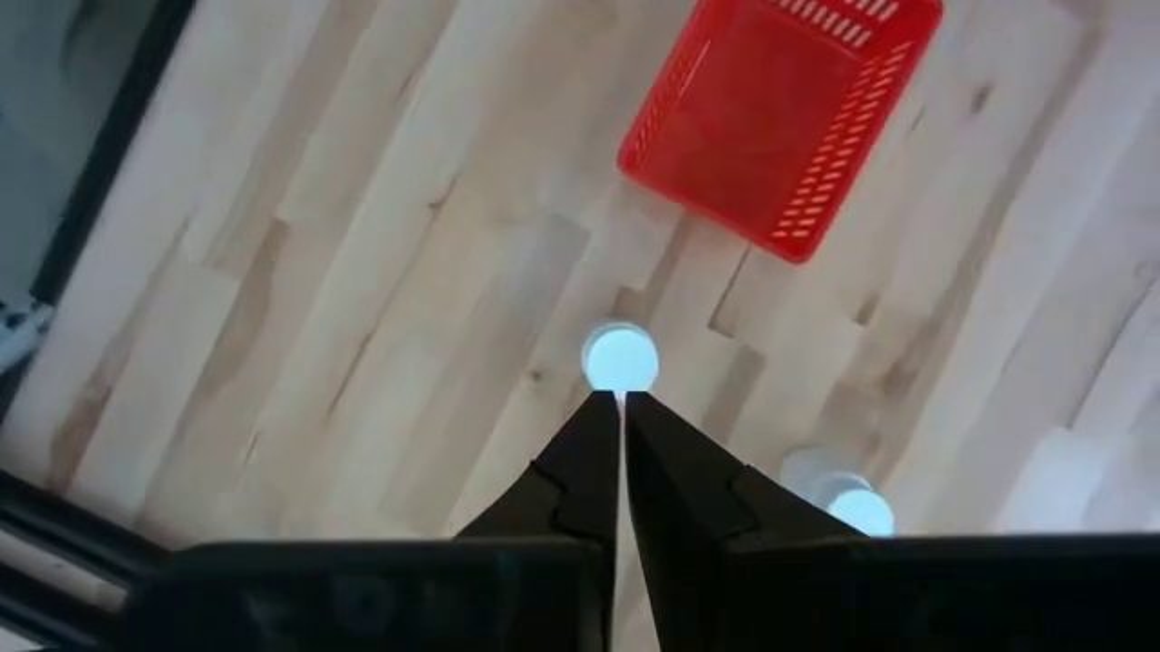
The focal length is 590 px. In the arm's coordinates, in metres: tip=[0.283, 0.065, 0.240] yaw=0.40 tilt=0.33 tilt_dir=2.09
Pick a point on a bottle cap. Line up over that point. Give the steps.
Bottle cap: at (620, 355)
Going straight down, the gripper lands at: (612, 351)
Gap right in the image ≈ 0.005 m
Gap up in the image ≈ -0.002 m
Image right, in the arm's axes = (cos(yaw), sin(yaw)) = (cos(0.40), sin(0.40)) = (0.921, 0.389)
Image up, in the arm's axes = (-sin(yaw), cos(yaw)) = (-0.389, 0.921)
Move = gap right × image right + gap up × image up = 0.005 × (0.921, 0.389) + (-0.002) × (-0.389, 0.921) = (0.005, 0.000) m
Goal = tip + move = (0.283, 0.065) + (0.005, 0.000) = (0.288, 0.065) m
Length of the move = √(0.005² + 0.000²) = 0.005 m
Already lined up (within 0.02 m)? 0.005 < 0.02, so yes
